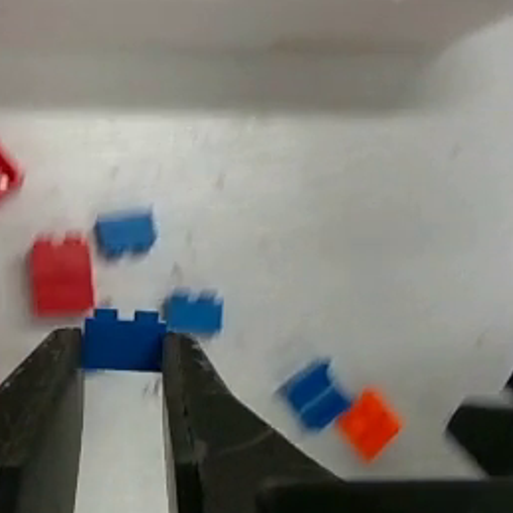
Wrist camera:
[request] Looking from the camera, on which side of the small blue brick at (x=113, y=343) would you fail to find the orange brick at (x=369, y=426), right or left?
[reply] left
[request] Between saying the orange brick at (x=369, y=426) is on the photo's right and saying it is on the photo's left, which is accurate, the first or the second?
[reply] the first
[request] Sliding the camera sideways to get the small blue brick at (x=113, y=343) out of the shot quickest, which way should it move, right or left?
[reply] right
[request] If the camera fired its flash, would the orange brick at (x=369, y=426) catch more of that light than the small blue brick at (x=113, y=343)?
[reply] no
